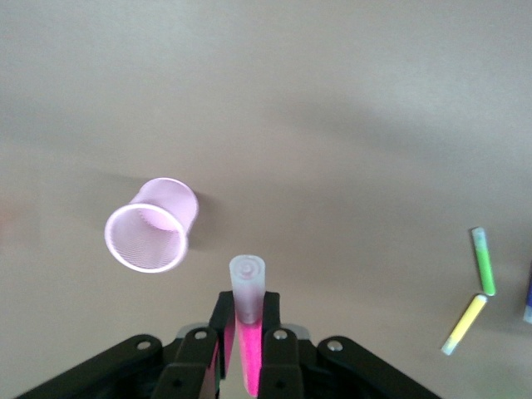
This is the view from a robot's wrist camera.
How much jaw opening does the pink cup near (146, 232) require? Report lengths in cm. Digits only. 8.3
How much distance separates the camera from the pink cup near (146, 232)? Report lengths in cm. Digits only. 44.0
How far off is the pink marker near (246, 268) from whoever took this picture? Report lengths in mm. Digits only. 139
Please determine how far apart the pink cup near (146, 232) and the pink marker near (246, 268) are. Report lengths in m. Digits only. 0.340
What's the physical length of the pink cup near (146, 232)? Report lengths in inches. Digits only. 4.9
